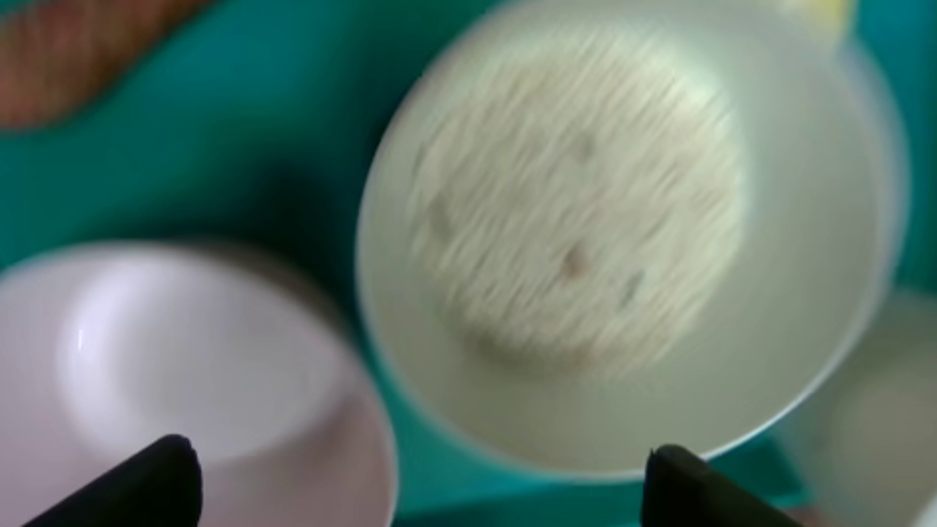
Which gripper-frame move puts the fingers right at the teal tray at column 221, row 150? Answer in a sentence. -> Head 2.2 inches to the left, 0.6 inches up and 4.1 inches forward.
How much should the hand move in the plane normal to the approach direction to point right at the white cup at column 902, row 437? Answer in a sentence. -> Move the gripper 3.9 inches to the right and 0.8 inches down.
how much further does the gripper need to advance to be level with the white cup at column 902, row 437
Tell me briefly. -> 1.2 inches in the pointing direction.
